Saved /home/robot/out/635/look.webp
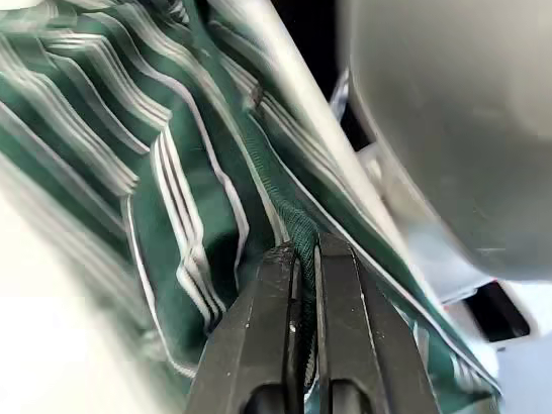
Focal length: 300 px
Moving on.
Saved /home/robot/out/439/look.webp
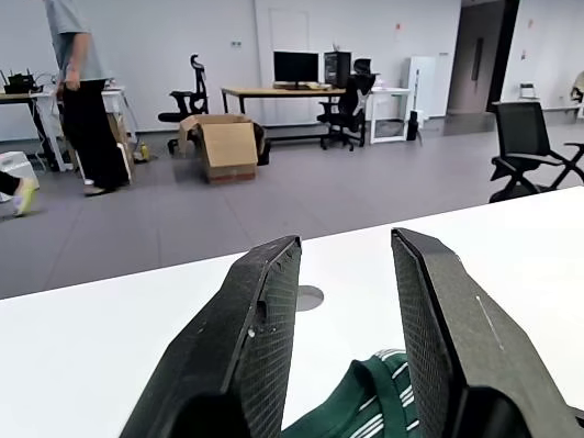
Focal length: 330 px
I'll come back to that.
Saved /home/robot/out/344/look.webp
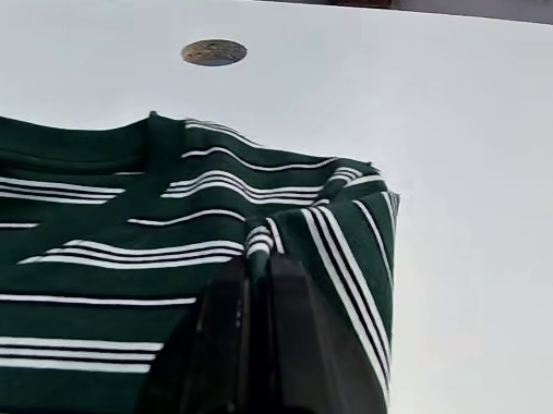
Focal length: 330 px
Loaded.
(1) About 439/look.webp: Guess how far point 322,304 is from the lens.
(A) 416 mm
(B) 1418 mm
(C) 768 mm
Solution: A
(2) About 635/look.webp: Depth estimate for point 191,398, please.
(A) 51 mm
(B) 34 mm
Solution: A
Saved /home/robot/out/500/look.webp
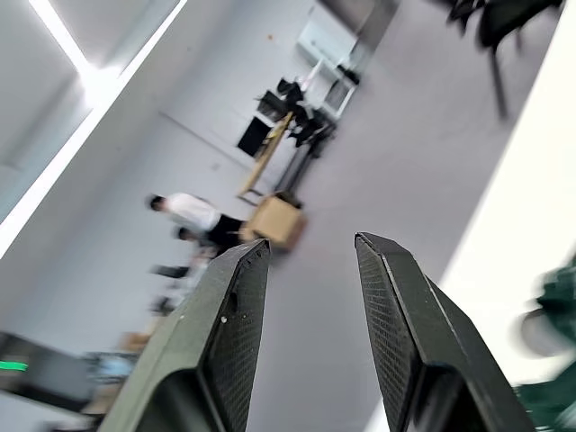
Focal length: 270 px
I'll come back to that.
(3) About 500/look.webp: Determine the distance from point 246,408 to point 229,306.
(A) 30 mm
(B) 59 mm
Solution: A
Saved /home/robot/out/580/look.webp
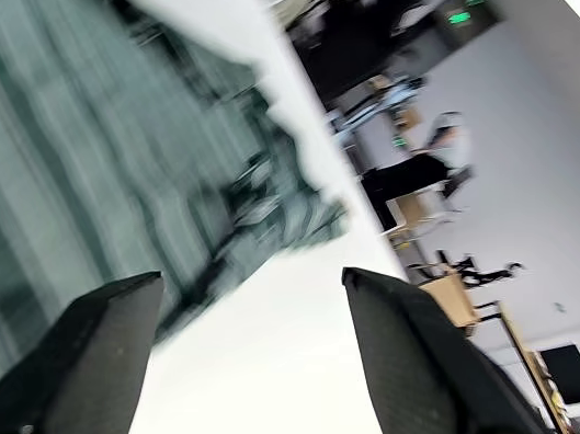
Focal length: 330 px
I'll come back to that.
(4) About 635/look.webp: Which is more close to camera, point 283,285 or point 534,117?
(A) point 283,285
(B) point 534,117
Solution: A
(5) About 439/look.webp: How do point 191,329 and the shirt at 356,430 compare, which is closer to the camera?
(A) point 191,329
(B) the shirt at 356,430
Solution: A
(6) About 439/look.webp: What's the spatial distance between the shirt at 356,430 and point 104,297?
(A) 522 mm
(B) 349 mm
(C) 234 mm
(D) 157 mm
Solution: B
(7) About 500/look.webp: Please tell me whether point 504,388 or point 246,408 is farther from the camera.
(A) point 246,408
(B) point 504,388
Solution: A
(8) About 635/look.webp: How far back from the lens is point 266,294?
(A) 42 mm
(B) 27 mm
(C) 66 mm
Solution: C
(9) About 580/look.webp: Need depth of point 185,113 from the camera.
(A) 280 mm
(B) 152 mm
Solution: A
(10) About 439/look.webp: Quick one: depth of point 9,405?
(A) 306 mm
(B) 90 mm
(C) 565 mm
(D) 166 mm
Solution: A
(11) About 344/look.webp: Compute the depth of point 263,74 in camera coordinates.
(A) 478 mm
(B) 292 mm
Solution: B
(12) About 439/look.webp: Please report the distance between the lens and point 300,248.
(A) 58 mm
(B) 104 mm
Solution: B
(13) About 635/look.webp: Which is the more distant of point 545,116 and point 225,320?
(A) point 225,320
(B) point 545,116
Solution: B
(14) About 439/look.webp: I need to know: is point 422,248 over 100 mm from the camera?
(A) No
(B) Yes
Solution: A
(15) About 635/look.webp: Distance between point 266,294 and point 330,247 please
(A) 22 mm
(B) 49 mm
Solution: A
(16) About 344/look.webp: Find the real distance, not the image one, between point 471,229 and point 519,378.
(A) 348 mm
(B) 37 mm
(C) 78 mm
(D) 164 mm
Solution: C
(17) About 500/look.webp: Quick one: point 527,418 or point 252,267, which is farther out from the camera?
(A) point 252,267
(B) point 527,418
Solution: A
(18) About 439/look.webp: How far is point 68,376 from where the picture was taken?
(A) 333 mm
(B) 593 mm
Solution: A
